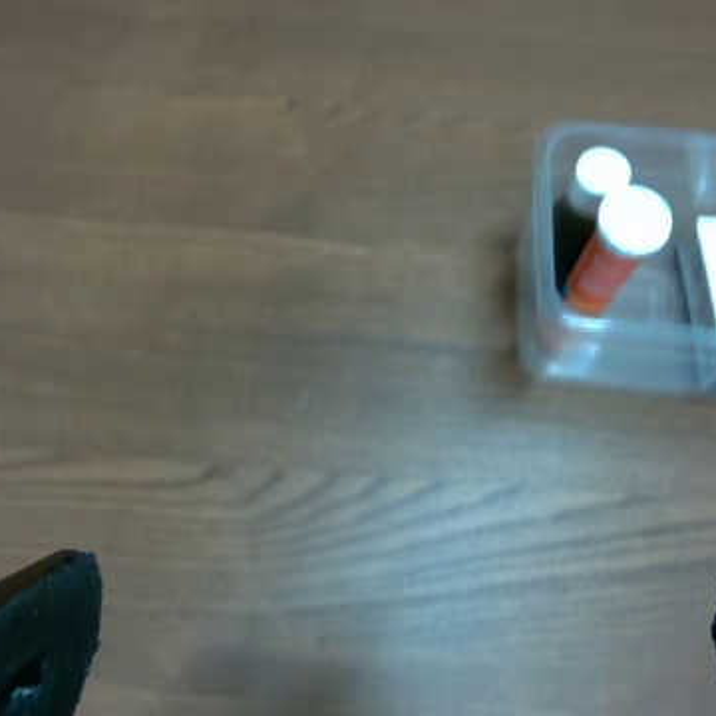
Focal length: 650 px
<question>If the camera pans left, will the white cap at 635,215 drift toward the middle of the frame?</question>
<answer>no</answer>
<question>What sign is the container at 649,347's horizontal offset from centre if leftward counts as positive, positive or negative?</question>
<answer>negative</answer>
